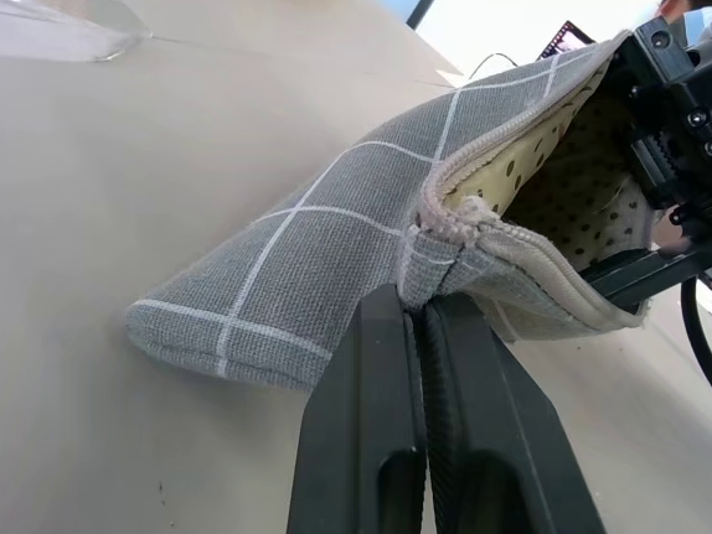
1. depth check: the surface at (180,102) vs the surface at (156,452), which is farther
surface at (180,102)
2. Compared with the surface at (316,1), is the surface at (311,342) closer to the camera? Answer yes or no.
Yes.
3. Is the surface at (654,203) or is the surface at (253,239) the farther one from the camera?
surface at (654,203)
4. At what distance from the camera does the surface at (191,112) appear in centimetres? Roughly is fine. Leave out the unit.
21
